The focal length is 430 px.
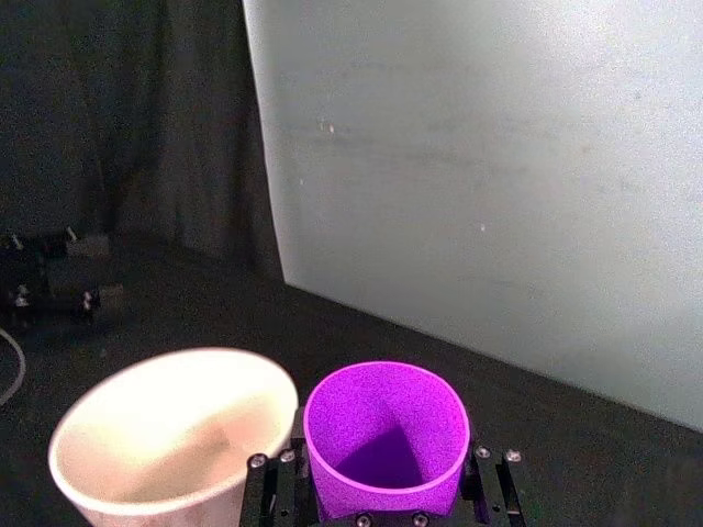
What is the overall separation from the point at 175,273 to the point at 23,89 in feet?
1.33

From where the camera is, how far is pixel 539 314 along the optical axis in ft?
2.29

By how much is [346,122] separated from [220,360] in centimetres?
61.5

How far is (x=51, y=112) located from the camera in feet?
2.38

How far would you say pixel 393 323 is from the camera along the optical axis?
49.4 cm

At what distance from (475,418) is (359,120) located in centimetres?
59.5

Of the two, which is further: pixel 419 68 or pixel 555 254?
pixel 419 68

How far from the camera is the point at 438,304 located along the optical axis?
31.92 inches

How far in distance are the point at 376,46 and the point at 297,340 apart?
21.05 inches

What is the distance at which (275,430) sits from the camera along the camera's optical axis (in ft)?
0.95

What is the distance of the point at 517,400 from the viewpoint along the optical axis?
37.5 centimetres

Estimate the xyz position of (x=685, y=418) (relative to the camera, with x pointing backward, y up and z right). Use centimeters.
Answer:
(-62.1, -22.4, 48.6)

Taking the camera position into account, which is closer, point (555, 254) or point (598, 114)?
point (598, 114)

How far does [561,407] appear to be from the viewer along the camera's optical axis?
36.6 cm

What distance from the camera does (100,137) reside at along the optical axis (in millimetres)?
787

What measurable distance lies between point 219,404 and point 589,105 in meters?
0.58

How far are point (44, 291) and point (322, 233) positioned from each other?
632mm

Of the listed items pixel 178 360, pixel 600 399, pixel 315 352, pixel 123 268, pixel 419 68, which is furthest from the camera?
pixel 419 68

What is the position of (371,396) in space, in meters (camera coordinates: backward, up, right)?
(-0.163, -0.050, 0.008)

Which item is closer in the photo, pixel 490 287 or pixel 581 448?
pixel 581 448

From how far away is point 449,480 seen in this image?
0.12m

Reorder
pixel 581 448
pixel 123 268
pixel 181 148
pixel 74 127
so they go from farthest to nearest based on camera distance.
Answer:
pixel 181 148 > pixel 74 127 > pixel 123 268 > pixel 581 448

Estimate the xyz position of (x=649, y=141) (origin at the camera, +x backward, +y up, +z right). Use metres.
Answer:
(-0.543, 0.156, 0.379)
